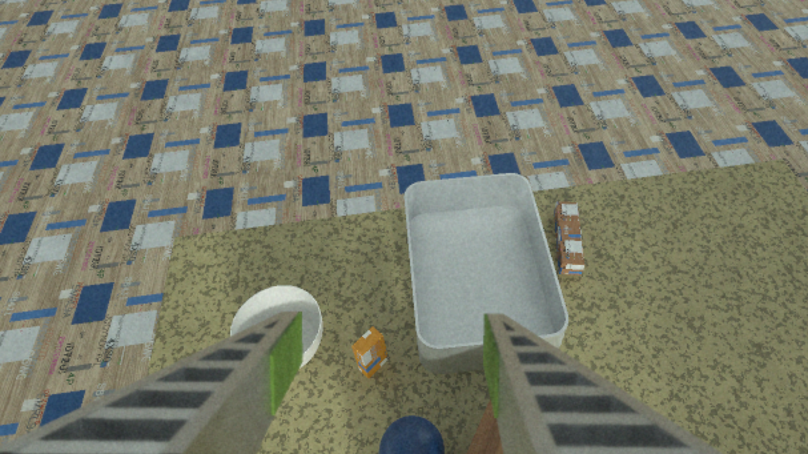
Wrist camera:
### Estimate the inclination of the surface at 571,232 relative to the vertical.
90°.

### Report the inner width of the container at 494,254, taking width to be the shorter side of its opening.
13.8cm.

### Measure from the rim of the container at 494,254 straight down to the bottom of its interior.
5.7cm.

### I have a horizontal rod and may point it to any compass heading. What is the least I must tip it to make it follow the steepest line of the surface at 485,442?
0°.

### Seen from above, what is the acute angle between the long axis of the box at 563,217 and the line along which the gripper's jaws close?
86°.

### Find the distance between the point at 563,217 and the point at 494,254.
9.2cm.

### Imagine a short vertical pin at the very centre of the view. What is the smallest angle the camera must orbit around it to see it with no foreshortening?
54°.

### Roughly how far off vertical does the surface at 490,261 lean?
90°.

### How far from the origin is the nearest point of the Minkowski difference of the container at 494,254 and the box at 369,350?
3.1cm.

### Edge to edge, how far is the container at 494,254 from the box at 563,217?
2.0cm.

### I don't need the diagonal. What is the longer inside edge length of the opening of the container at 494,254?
19.7cm.

